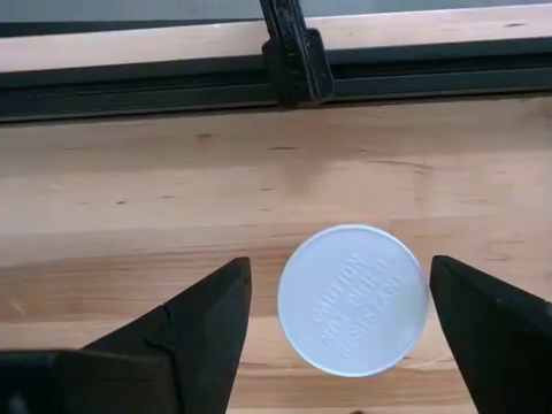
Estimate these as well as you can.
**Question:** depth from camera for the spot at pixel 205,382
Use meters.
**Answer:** 0.072 meters

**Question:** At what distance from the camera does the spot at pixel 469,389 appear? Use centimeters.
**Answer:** 8.2 centimeters

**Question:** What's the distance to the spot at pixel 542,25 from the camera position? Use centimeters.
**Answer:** 16.1 centimeters

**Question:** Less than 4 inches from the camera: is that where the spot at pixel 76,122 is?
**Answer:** No

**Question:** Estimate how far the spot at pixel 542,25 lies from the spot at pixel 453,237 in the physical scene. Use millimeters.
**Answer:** 107 millimeters

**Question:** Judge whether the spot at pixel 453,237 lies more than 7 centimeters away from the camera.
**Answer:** Yes

